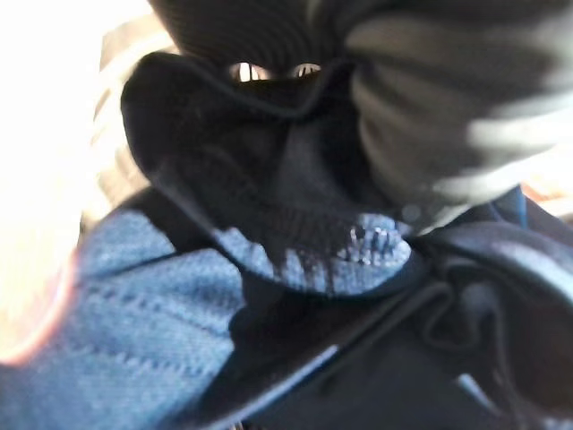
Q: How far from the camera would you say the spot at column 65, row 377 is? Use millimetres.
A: 51 mm
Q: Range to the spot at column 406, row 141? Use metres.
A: 0.065 m
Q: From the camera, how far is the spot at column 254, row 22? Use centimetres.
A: 6.2 cm
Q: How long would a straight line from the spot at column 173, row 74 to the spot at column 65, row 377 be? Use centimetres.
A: 7.0 cm
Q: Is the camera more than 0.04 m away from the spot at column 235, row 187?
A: Yep
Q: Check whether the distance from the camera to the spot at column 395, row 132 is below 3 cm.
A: Nope
